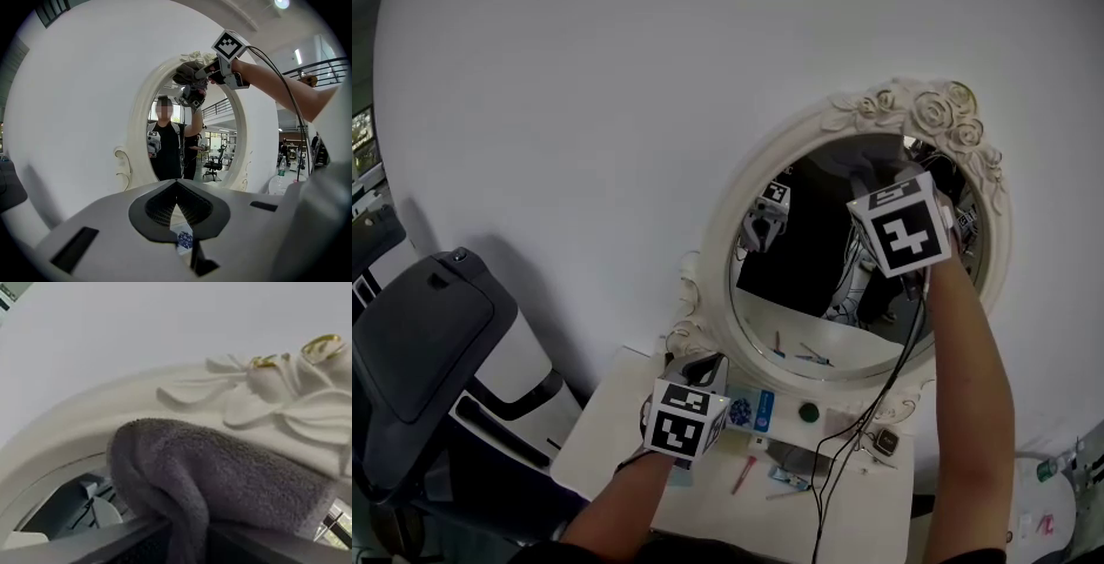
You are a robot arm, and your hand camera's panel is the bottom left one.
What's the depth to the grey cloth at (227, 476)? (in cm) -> 9.3 cm
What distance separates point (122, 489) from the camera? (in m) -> 0.114 m
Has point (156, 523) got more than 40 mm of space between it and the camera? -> yes
